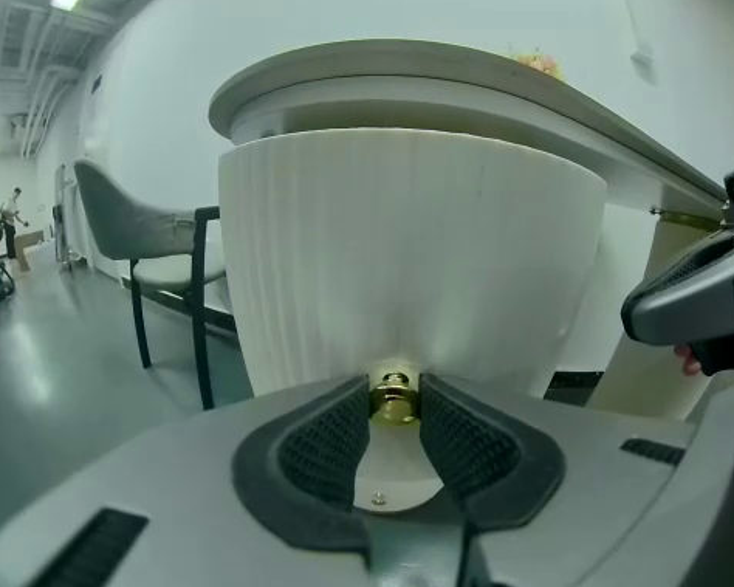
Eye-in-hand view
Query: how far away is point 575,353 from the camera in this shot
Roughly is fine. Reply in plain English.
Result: Roughly 29 in from the viewpoint.
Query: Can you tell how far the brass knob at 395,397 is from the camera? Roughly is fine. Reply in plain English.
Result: Depth: 4 in.
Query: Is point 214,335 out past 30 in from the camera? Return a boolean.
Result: True
